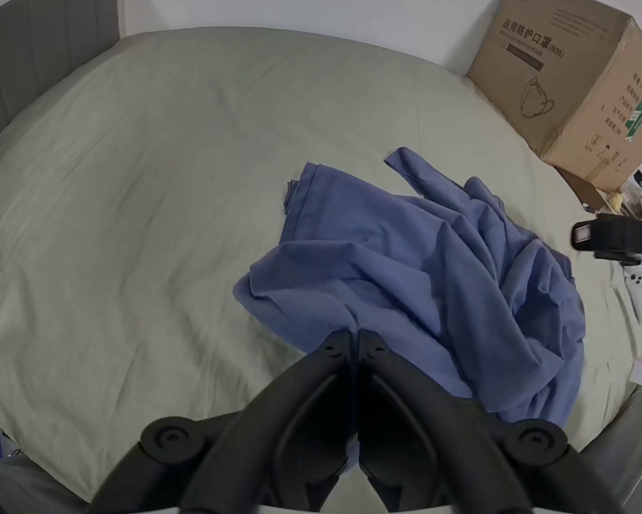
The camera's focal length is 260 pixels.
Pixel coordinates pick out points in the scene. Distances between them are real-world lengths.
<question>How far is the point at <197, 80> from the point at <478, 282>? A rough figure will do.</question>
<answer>approximately 561 mm</answer>
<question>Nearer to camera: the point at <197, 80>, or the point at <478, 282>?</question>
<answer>the point at <478, 282></answer>
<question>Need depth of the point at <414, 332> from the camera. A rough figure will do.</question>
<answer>approximately 193 mm</answer>
